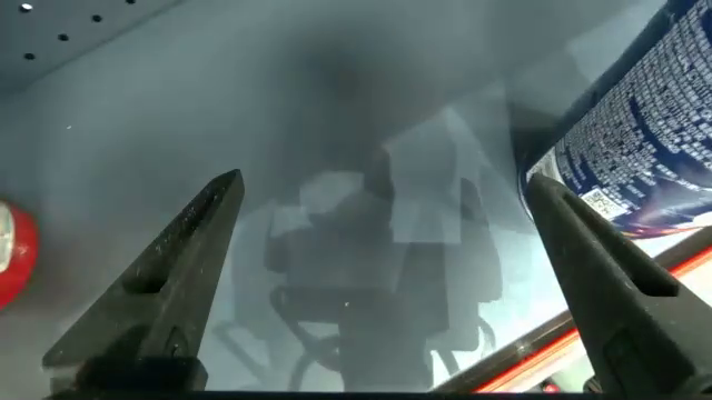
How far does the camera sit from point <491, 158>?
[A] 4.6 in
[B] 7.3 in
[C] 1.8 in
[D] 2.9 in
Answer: B
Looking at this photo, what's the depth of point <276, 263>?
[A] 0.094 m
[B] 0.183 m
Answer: B
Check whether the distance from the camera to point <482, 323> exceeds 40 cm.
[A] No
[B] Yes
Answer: A
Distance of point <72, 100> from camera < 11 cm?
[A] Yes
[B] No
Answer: B
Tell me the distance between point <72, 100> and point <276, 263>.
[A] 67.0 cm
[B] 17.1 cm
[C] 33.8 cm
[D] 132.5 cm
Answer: B
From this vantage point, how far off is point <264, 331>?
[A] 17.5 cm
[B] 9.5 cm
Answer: A
